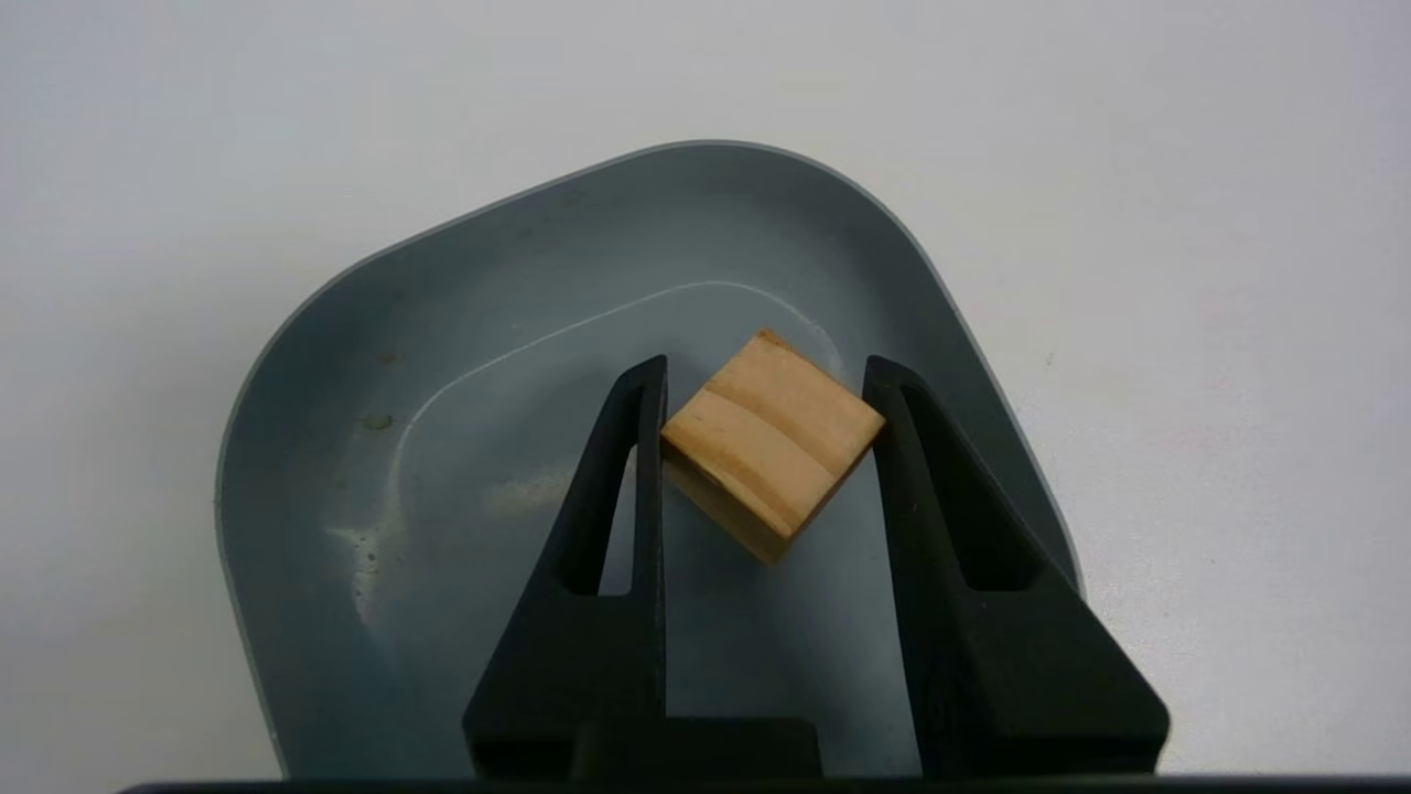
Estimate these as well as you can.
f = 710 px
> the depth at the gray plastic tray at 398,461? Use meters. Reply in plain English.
0.144 m.
